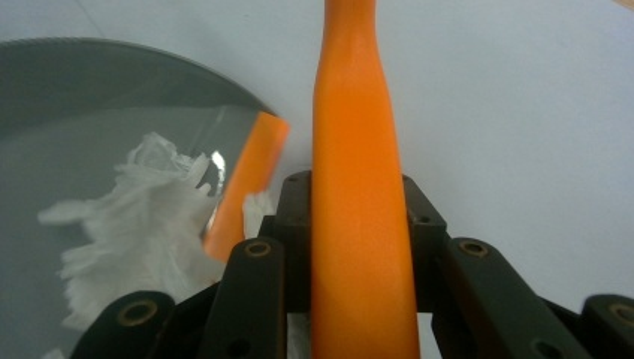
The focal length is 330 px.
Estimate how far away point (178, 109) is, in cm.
17.7
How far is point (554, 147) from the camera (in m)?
0.173
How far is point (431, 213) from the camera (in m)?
0.082
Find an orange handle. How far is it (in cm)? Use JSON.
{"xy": [364, 296], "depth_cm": 6.9}
